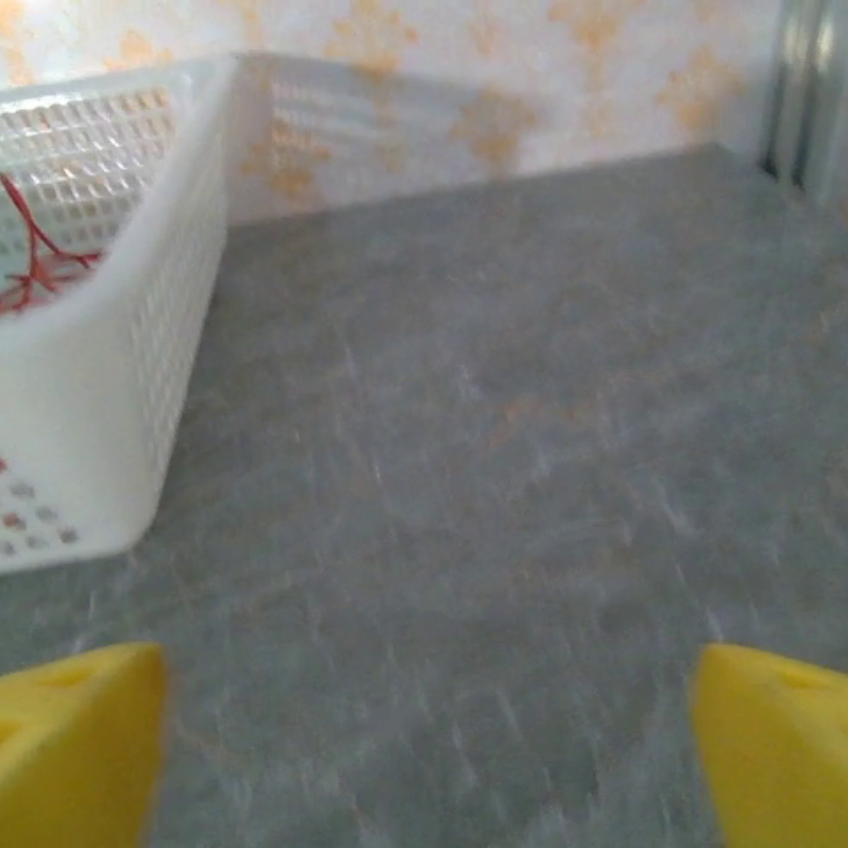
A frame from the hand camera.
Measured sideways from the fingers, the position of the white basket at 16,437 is 10.8 cm to the left.
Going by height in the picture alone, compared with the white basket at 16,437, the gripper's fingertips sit lower.
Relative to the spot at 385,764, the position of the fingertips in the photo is higher.
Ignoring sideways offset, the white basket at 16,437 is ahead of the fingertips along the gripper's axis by 9.0 cm.
